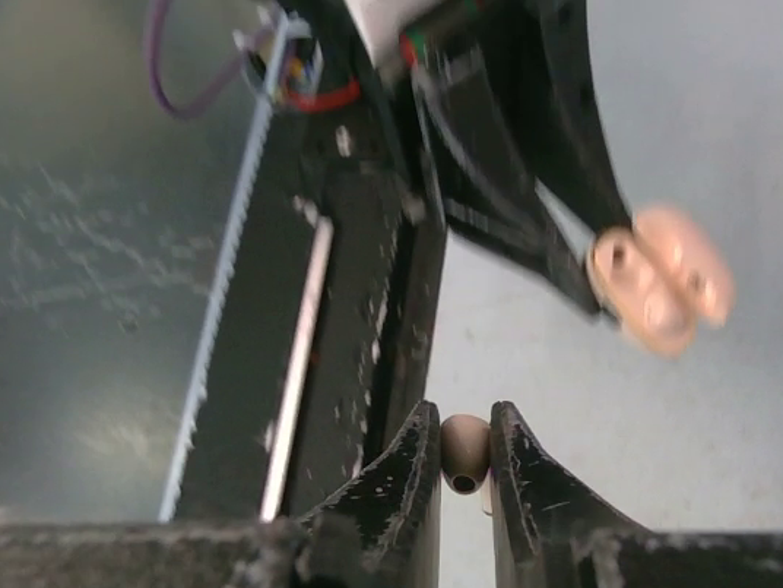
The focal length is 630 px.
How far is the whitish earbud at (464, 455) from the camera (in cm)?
13.6
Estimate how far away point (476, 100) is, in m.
0.204
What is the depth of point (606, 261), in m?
0.246
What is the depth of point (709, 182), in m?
0.399
